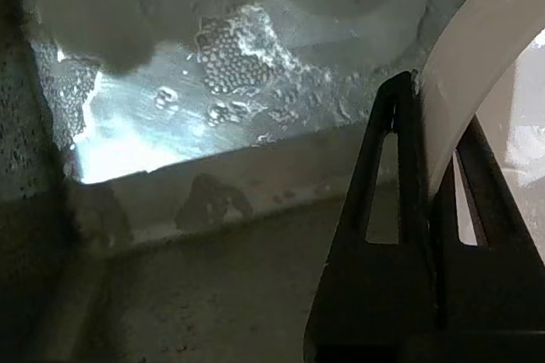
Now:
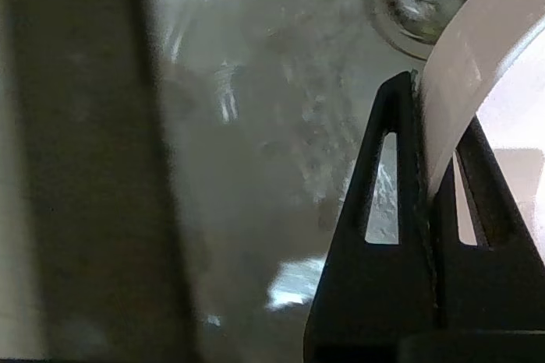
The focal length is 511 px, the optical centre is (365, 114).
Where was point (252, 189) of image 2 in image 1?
[124, 49]
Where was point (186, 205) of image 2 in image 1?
[45, 61]
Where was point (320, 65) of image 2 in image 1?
out of view
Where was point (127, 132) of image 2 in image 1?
out of view
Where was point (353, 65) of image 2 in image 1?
out of view
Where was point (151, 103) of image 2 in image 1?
out of view
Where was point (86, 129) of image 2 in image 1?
out of view
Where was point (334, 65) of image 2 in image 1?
out of view
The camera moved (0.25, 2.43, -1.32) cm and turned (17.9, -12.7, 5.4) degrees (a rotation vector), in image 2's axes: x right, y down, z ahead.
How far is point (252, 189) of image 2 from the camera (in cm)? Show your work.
Match in image 1: (124, 49)
Lens distortion: small
Corrected for the turn = (124, 49) rotated by (-17.9, 12.7, -5.4) degrees = (252, 226)
Parallax in y = 226 − 189 = 37 px
Pixels from centre = 226 − 114 = 112 px
Depth = (focal length × move down − pixels from centre × move ahead) / parallax = (511 × 2.43 − 112 × (-1.32)) / 37 = (1241.73 − (-147.84)) / 37 = 1389.57 / 37 = 37.6 cm
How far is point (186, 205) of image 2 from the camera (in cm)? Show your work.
Match in image 1: (45, 61)
Lens distortion: small
Corrected for the turn = (45, 61) rotated by (-17.9, 12.7, -5.4) degrees = (184, 243)
Parallax in y = 243 − 205 = 38 px
Pixels from centre = 243 − 114 = 129 px
Depth = (focal length × move down − pixels from centre × move ahead) / parallax = (511 × 2.43 − 129 × (-1.32)) / 38 = (1241.73 − (-170.28)) / 38 = 1412.01 / 38 = 37.2 cm
